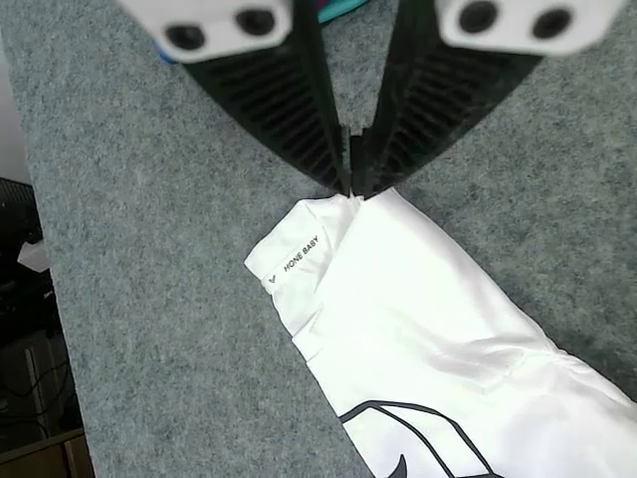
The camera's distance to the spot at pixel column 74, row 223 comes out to 14.7 inches.
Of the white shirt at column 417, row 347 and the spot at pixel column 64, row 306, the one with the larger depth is the spot at pixel column 64, row 306.
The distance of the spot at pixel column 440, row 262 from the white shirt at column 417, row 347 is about 2.1 inches.
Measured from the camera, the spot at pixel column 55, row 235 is 14.9 inches away.
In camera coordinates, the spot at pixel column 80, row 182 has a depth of 14.8 inches.
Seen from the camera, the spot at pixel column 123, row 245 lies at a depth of 13.9 inches.
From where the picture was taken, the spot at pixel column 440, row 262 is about 10.2 inches away.
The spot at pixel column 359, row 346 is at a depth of 11.0 inches.
